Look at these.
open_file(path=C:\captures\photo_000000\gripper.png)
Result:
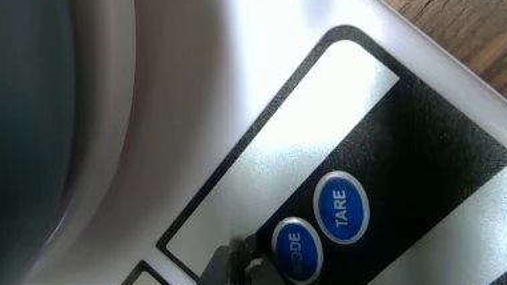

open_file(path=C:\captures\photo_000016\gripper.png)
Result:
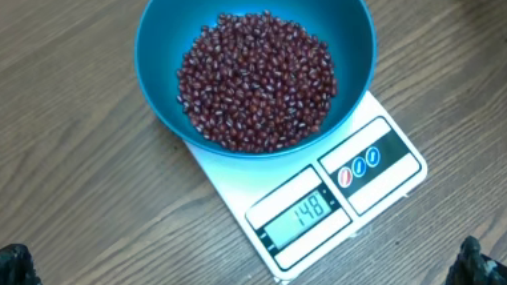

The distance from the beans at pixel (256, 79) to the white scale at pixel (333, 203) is 11.5cm.
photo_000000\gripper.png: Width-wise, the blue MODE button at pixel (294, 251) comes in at 1.1cm.
